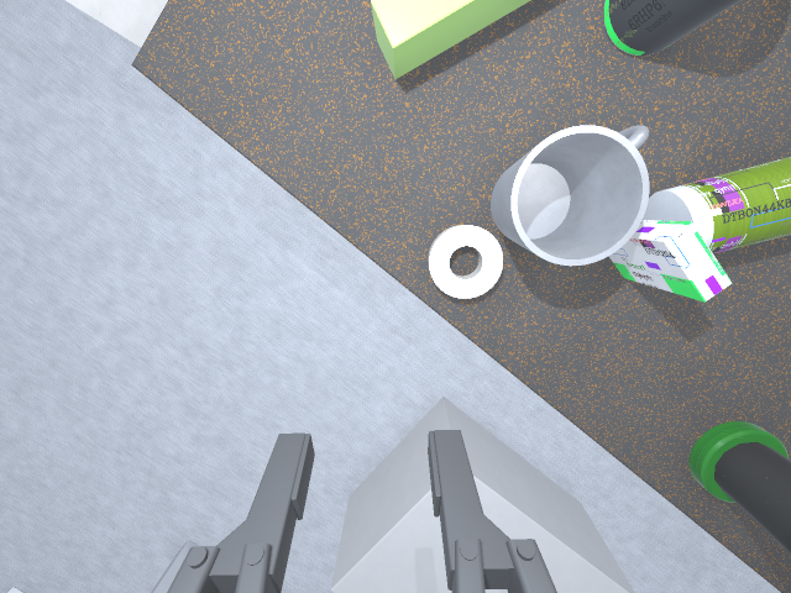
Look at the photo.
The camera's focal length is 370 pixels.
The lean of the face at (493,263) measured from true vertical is 90 deg.
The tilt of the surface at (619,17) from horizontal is 90 deg.
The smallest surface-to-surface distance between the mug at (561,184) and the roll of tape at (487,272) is 0.9 cm.
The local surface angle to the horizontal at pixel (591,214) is 85 deg.
